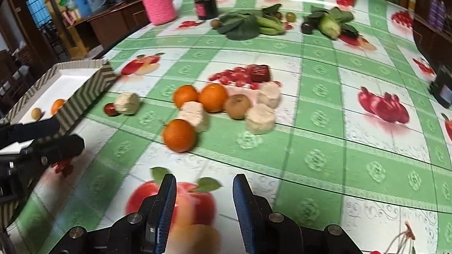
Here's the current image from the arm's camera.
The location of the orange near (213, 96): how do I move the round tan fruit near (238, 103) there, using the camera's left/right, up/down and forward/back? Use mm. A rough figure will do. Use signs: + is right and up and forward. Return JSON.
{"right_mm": -24, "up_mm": 9, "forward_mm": 16}

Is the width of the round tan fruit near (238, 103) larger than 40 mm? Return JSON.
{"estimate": false}

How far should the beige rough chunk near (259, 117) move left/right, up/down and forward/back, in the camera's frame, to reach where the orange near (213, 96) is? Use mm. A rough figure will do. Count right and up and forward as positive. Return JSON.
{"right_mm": -43, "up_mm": 23, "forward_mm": 24}

